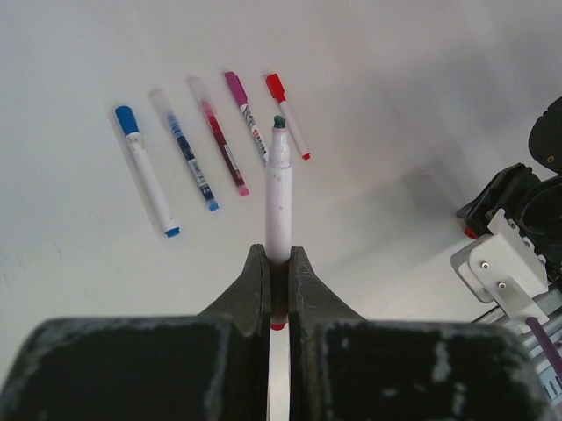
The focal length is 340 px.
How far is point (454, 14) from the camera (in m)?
0.479
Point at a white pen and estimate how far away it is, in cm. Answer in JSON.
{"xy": [277, 167], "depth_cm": 10.8}
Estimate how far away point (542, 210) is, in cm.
28.7
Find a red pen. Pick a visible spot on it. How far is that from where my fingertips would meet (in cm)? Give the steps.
Where the fingertips would meet: at (278, 253), depth ≈ 14.9 cm
Red pen: at (198, 88), depth ≈ 37.9 cm
Ahead = object depth - fingertip depth = 37.9 - 14.9 = 23.0 cm
Right of the fingertips ≈ -9.3 cm
Down from the fingertips ≈ -15.6 cm
Total distance = √(ahead² + right² + down²) = √(23.0² + (-9.3)² + (-15.6)²) = 29.3 cm
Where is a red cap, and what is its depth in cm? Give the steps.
Position in the image: (274, 82)
Edges: (270, 74), (281, 101)
Apparent size = √((281 - 270)² + (101 - 74)²) = 29 px
Physical size ≈ 3.3 cm
Depth = focal length × physical size / apparent size = 340 × 3.3 / 29 = 38.7 cm
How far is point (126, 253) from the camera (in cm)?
33.4
